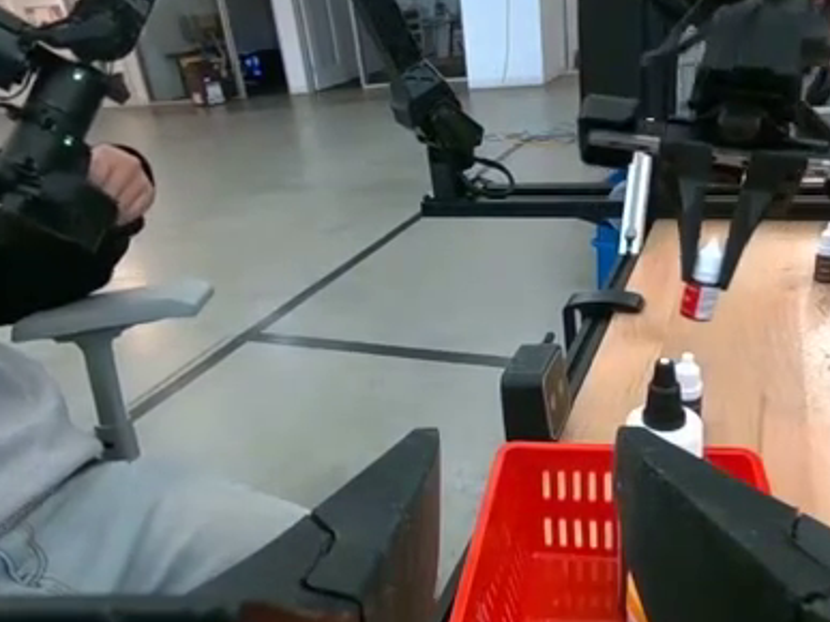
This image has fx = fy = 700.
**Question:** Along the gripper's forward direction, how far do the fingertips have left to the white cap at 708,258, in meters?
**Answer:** Roughly 0.287 meters ahead of the tips.

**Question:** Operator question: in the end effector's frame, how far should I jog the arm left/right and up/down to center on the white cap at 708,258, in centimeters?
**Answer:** Move 13.1 centimeters right and 4.2 centimeters down.

